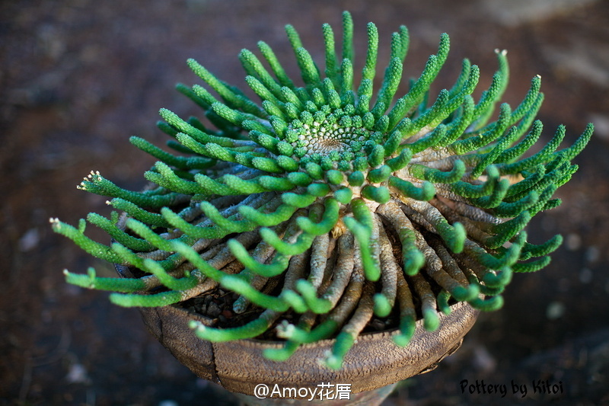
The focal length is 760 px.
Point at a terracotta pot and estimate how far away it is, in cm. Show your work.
Location: (302, 363)
Edge pixels: (150, 330), (457, 348)
Apparent span = √((457 - 150)² + (348 - 330)²) = 308 px
Real span ≈ 15.0 cm
Distance from the camera = focal length × real span / apparent span = 760 × 15.0 / 308 = 37.0 cm
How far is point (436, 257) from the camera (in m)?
0.376
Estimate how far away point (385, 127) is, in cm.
38.2
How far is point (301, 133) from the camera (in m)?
0.388
